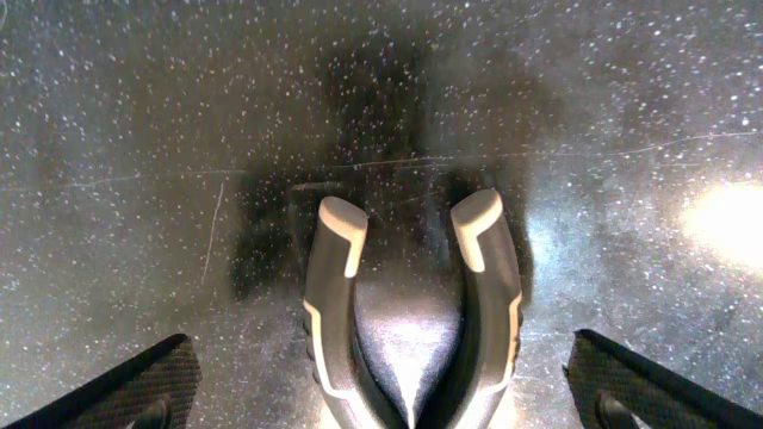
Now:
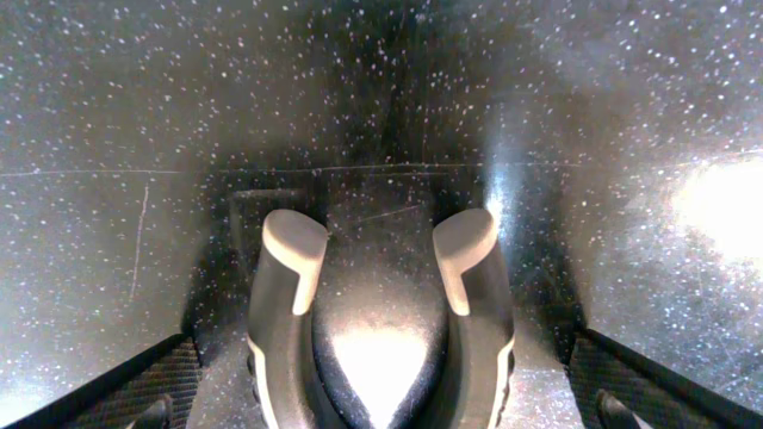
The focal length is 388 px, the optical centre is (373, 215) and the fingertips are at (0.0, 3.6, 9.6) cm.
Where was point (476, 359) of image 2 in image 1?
[491, 310]
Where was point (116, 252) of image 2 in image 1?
[193, 240]
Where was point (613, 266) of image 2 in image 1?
[598, 236]
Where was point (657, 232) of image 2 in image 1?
[630, 206]
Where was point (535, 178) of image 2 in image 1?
[529, 165]
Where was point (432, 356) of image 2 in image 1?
[453, 323]
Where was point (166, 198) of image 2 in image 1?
[237, 193]
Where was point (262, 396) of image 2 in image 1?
[317, 353]
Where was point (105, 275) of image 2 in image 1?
[183, 261]
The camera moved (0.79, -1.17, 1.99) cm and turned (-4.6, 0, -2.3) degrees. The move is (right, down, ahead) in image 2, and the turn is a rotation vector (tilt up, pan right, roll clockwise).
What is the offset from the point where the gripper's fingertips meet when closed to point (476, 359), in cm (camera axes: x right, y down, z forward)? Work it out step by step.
Match in image 1: (491, 310)
Lens distortion: small
Corrected for the turn = (491, 310) rotated by (4.6, 0, 2.3) degrees = (486, 282)
Parallax in y = 282 - 359 = -77 px
Pixels from centre = 282 - 215 = 67 px
Depth = (focal length × move down - pixels from centre × move ahead) / parallax = (388 × (-1.17) - 67 × 1.99) / (-77) = (-453.96 - 133.33) / (-77) = -587.29 / (-77) = 7.6 cm
Right of the camera = (x - centre x) × depth / focal length = (476 - 373) × 7.6 / 388 = 2.0 cm
Down from the camera = (y - centre y) × depth / focal length = (359 - 215) × 7.6 / 388 = 2.8 cm
Offset = (right, down, depth) - fingertips = (2.0, 2.8, 7.6) - (0.0, 3.6, 9.6) = (2.0, -0.8, -2.0) cm
Between the fingers? maybe
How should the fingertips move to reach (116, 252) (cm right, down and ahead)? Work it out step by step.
Match in image 1: (193, 240)
Lens distortion: small
Corrected for the turn = (193, 240) rotated by (4.6, 0, 2.3) degrees = (193, 202)
Parallax in x = 193 - 116 = 77 px
Pixels from centre = 193 - 373 = -180 px
Depth = (focal length × move right - pixels from centre × move ahead) / parallax = (388 × 0.79 - (-180) × 1.99) / 77 = (306.52 - (-358.2)) / 77 = 664.72 / 77 = 8.6 cm
Right of the camera = (x - centre x) × depth / focal length = (116 - 373) × 8.6 / 388 = -5.7 cm
Down from the camera = (y - centre y) × depth / focal length = (252 - 215) × 8.6 / 388 = 0.8 cm
Offset = (right, down, depth) - fingertips = (-5.7, 0.8, 8.6) - (0.0, 3.6, 9.6) = (-5.7, -2.8, -1.0) cm
Between the fingers? no
